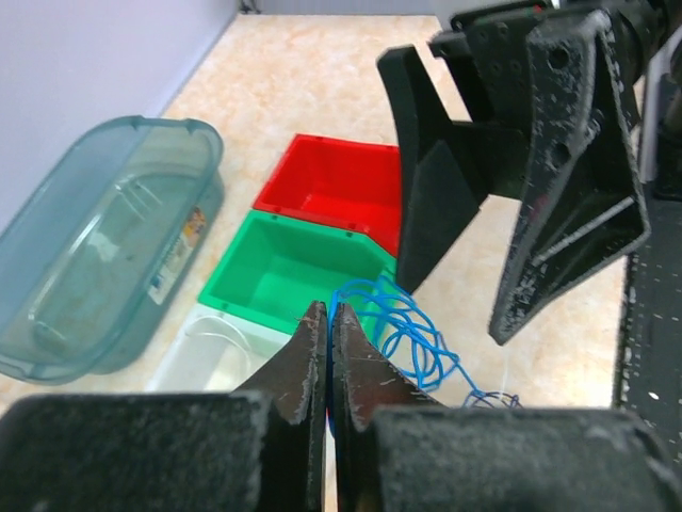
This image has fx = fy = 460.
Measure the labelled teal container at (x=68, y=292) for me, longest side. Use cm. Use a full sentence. End to end, the labelled teal container at (x=68, y=292) spans about 36.9 centimetres.
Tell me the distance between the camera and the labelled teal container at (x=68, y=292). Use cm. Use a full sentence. The distance from the camera to the labelled teal container at (x=68, y=292) is 61.5 centimetres.
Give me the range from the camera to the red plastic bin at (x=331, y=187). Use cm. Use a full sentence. The red plastic bin at (x=331, y=187) is at a depth of 59.6 centimetres.
